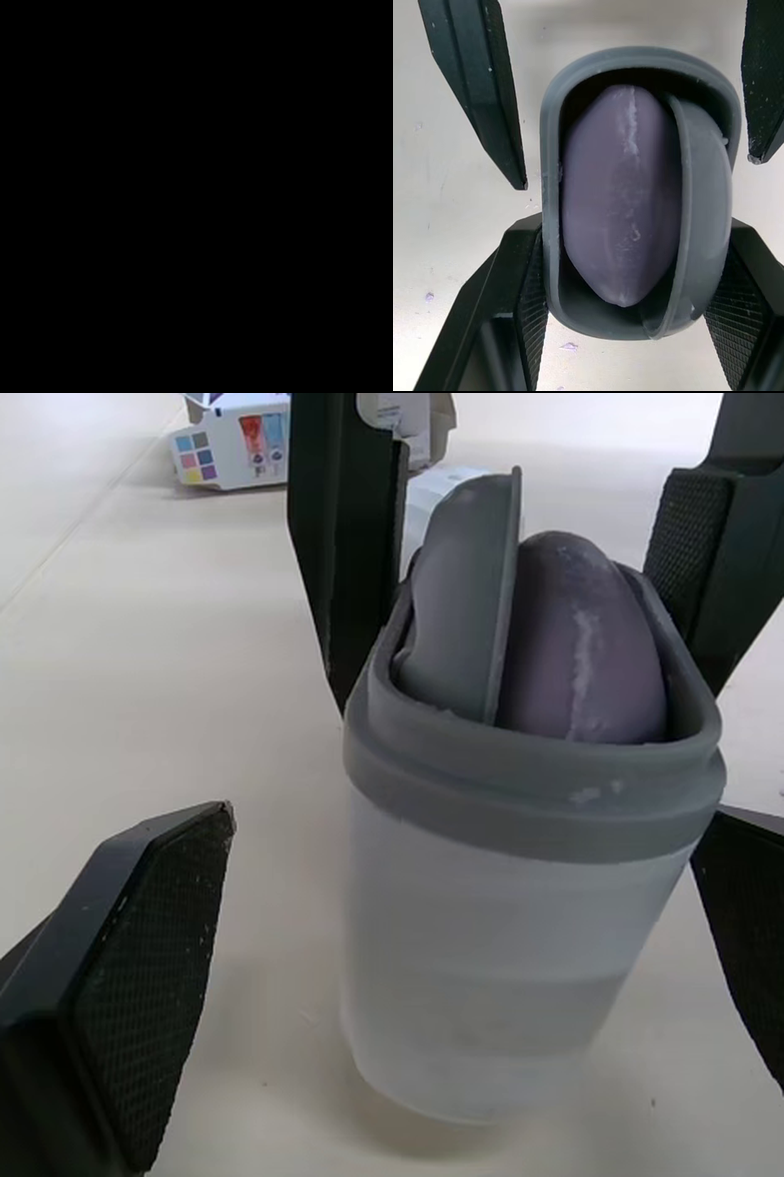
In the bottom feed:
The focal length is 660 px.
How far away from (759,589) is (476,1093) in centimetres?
8.1

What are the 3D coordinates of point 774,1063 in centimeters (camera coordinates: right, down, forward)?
(4.6, 3.3, 7.6)

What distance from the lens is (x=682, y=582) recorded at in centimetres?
9.3

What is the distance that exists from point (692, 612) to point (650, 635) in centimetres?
2.6

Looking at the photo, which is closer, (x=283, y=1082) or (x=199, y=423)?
(x=283, y=1082)

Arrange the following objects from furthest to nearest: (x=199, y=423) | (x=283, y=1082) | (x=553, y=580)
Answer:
(x=199, y=423) > (x=283, y=1082) > (x=553, y=580)

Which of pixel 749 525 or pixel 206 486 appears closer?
pixel 749 525

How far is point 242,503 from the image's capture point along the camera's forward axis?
28.7 cm

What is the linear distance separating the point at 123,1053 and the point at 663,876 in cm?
6.0

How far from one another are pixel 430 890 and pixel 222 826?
0.04m

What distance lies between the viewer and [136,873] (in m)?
0.07

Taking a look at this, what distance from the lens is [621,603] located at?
6.7cm

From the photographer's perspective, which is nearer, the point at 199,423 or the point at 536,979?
the point at 536,979

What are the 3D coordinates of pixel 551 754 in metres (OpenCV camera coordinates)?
(0.015, -0.003, 0.061)

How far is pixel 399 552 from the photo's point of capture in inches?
3.87

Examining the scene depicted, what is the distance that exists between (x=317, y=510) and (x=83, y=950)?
0.07 m

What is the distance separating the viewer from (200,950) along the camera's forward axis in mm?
85

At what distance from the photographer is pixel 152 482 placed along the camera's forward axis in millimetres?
301

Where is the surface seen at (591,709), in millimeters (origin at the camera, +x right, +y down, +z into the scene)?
(20, -7, 64)

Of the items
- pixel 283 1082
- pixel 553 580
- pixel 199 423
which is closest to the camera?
pixel 553 580

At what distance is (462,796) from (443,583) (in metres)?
0.02

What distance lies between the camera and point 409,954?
0.262 feet

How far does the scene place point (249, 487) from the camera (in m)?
0.30
